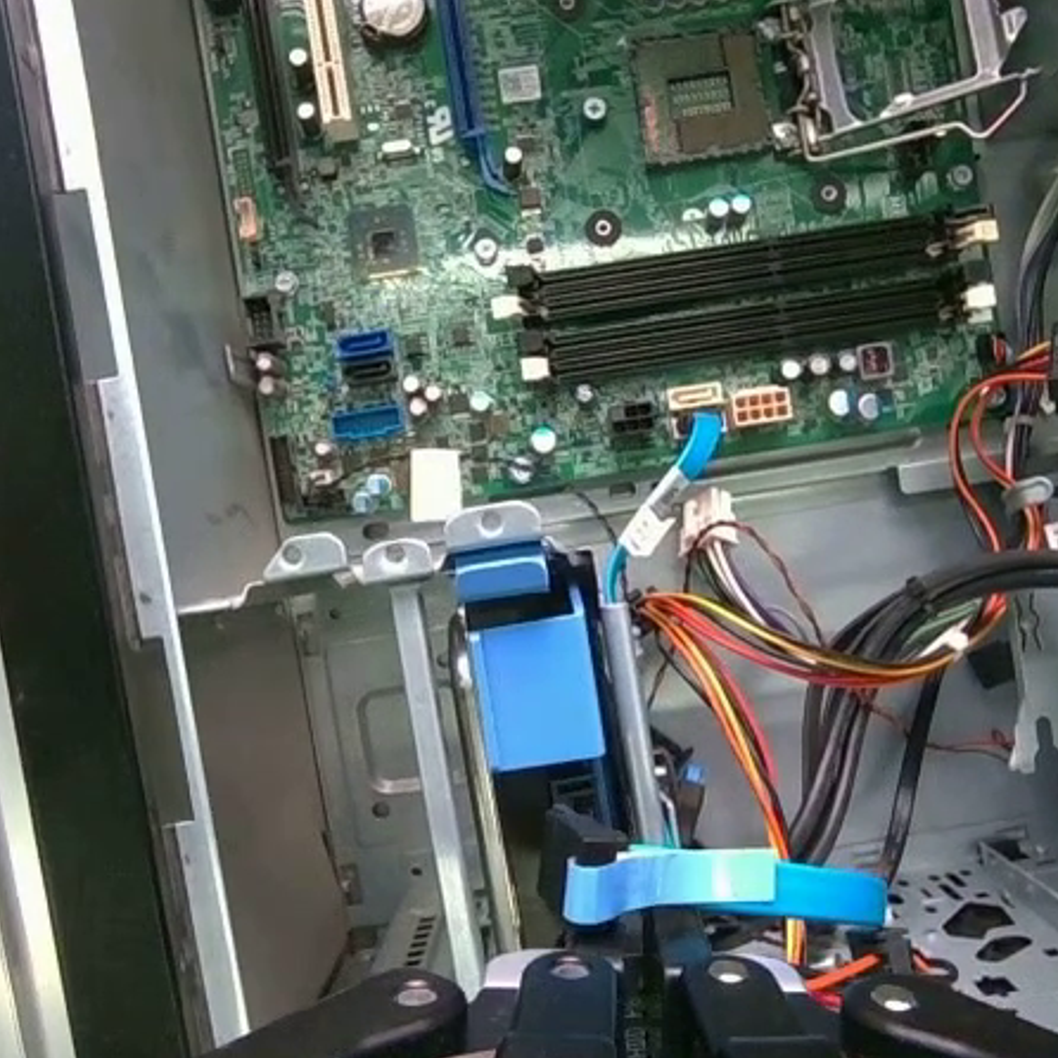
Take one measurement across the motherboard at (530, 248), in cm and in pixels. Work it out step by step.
Physical size: about 24.5 cm
Endpoints: (235, 254), (987, 240)
Size in pixels = sqrt((987 - 235)^2 + (254 - 240)^2) = 752 px
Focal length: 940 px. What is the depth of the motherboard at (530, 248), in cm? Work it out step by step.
Depth = focal length * physical size / size in pixels = 940 * 24.5 / 752 = 30.6 cm
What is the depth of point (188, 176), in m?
0.280
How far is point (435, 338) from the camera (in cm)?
31.3
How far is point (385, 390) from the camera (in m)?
0.313
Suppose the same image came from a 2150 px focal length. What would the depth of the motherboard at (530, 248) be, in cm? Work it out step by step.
Depth = focal length * physical size / size in pixels = 2150 * 24.5 / 752 = 70.0 cm
